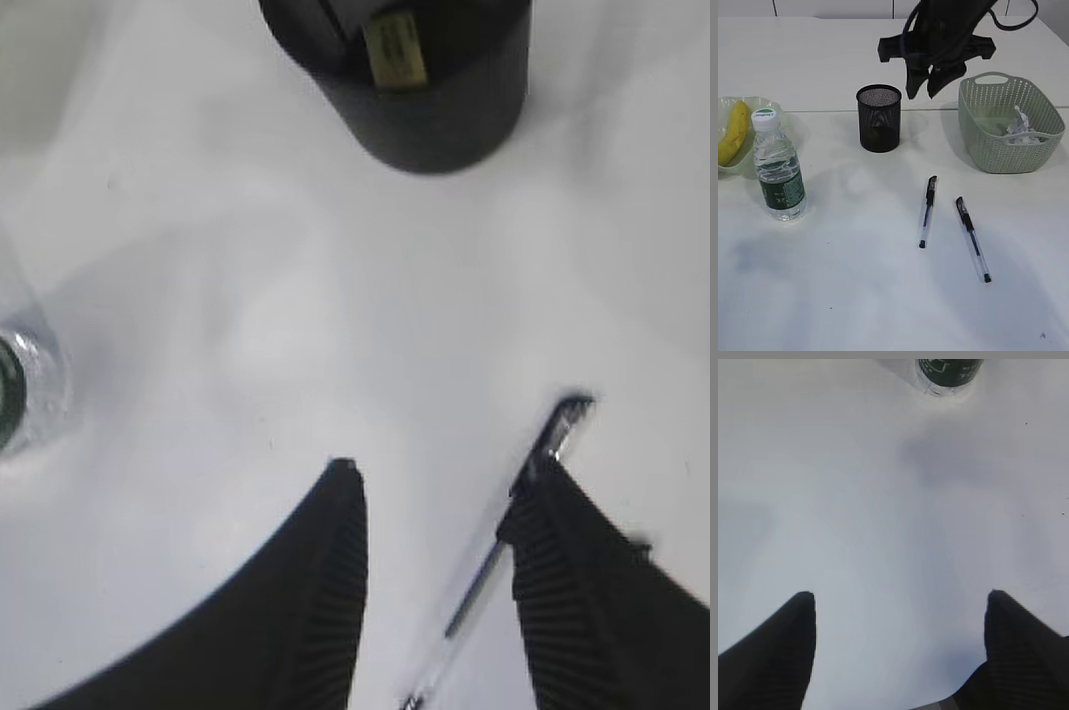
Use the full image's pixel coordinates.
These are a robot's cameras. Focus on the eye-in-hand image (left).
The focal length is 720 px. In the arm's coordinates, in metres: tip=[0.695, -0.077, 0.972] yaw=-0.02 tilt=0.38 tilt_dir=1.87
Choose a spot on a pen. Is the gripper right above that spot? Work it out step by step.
Pen: pixel (478, 583)
Going straight down, the gripper lands at: (481, 357)
Gap right in the image ≈ 0.000 m
Gap up in the image ≈ -0.090 m
Image right, in the arm's axes = (cos(yaw), sin(yaw)) = (cos(-0.02), sin(-0.02)) = (1.000, -0.020)
Image up, in the arm's axes = (-sin(yaw), cos(yaw)) = (0.020, 1.000)
Move = gap right * image right + gap up * image up = 0.000 * (1.000, -0.020) + (-0.090) * (0.020, 1.000) = (-0.002, -0.090) m
Target = tip + move = (0.695, -0.077) + (-0.002, -0.090) = (0.693, -0.167) m
Length of the move = sqrt((-0.002)^2 + (-0.090)^2) = 0.090 m
Lined up (within 0.02 m)? 0.090 >= 0.02, so no
